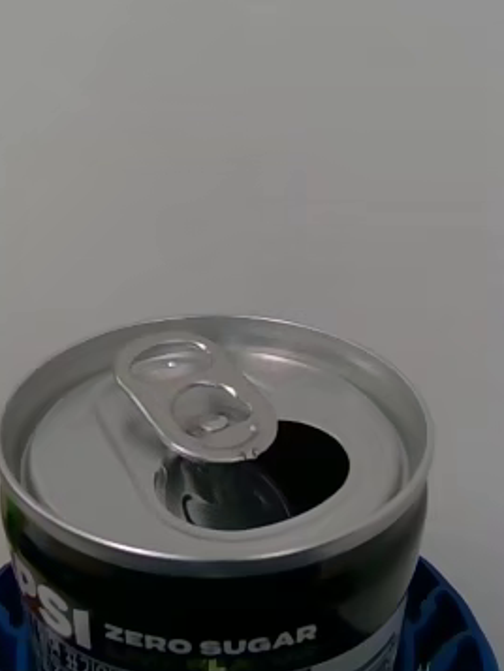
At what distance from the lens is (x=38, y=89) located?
0.795 feet

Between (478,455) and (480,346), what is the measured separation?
3.1cm

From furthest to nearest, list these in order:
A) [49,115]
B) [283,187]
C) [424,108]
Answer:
[49,115]
[283,187]
[424,108]

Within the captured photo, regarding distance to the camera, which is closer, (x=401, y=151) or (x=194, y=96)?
(x=401, y=151)

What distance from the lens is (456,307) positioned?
0.20 meters

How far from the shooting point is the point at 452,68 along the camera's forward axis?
7.12 inches

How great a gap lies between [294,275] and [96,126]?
3.22 inches

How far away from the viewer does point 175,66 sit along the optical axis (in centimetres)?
21.6

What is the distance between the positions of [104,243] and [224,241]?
0.155 feet

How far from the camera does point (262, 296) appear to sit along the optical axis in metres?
0.22

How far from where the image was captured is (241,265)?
0.23m

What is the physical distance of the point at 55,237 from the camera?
0.26m

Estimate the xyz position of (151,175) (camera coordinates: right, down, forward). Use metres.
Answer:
(-0.032, -0.050, 0.231)

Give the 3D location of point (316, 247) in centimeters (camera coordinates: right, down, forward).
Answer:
(1.8, -2.5, 21.1)

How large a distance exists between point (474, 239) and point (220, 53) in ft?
0.29

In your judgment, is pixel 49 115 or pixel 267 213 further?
pixel 49 115

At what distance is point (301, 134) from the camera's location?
8.01 inches

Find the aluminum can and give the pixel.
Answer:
(219, 461)
